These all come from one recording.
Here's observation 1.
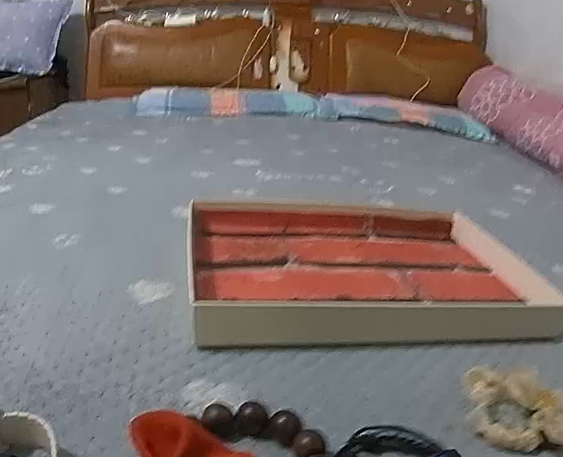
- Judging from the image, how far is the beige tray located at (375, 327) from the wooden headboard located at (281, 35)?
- Roughly 182 centimeters
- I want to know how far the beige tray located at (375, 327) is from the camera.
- Roughly 35 centimeters
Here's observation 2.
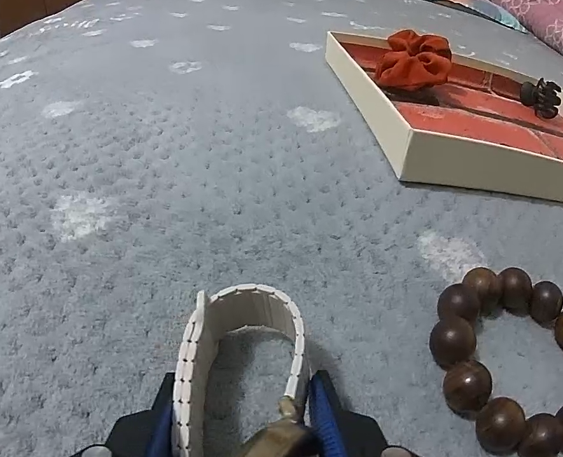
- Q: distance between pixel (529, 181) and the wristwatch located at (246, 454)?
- Roughly 25 centimeters
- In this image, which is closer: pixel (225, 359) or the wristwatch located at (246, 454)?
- The wristwatch located at (246, 454)
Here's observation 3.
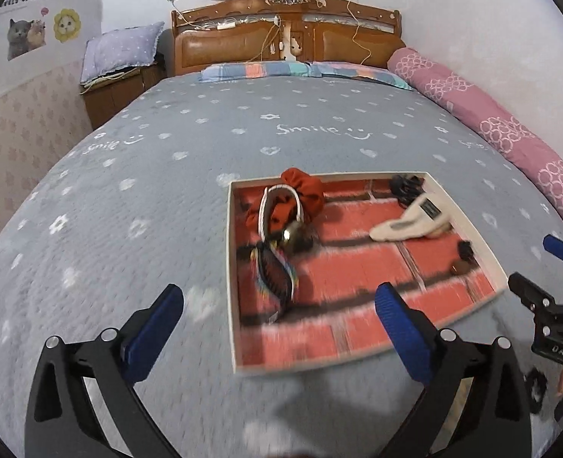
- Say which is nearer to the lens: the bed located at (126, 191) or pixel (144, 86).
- The bed located at (126, 191)
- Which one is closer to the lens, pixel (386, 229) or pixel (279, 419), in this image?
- Pixel (279, 419)
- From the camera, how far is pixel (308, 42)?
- Roughly 127 centimeters
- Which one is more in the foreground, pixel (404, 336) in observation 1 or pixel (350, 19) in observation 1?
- Pixel (404, 336) in observation 1
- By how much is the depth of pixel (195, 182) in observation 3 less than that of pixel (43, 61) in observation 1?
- 131 centimeters
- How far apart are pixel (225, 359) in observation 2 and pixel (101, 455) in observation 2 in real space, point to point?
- Roughly 7 centimeters
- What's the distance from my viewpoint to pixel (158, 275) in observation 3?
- Roughly 24 centimeters
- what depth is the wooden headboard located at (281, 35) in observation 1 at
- Roughly 193 centimeters
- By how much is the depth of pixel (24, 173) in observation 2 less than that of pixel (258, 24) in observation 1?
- 173 centimeters
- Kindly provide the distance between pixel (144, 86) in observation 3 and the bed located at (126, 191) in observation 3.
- Roughly 137 centimeters
